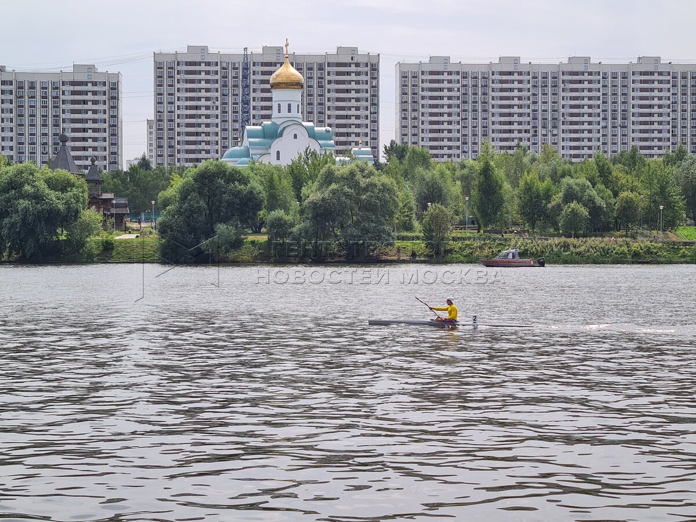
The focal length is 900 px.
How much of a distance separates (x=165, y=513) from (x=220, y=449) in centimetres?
395

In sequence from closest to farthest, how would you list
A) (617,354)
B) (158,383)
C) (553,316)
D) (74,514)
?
(74,514), (158,383), (617,354), (553,316)

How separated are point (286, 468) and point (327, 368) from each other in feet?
40.1

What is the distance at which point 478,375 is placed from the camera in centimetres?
2753

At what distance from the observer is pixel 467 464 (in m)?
17.0

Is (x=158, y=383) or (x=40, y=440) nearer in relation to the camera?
(x=40, y=440)

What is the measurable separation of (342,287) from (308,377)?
4473 cm

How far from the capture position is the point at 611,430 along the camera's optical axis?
64.6ft

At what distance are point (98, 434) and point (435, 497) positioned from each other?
810 centimetres

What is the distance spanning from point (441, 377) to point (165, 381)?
26.9ft

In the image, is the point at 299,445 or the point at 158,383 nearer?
the point at 299,445

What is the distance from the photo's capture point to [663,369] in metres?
28.7

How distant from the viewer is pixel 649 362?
99.6 ft

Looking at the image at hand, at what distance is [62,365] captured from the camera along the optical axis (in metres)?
29.3

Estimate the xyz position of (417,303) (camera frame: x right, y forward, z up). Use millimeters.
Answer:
(4408, 56906, -2652)

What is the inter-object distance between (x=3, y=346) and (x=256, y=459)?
20651 millimetres

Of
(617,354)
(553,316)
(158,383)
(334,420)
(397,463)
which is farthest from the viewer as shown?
(553,316)

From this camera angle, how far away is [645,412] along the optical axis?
2166 cm

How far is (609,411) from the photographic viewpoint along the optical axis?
21.8 meters

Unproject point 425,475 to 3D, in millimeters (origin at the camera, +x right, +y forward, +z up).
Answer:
(1392, 16219, -3852)

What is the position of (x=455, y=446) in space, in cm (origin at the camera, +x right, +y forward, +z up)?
(216, 1825, -375)

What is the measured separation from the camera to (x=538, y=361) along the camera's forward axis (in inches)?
1208

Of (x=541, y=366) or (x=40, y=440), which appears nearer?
(x=40, y=440)
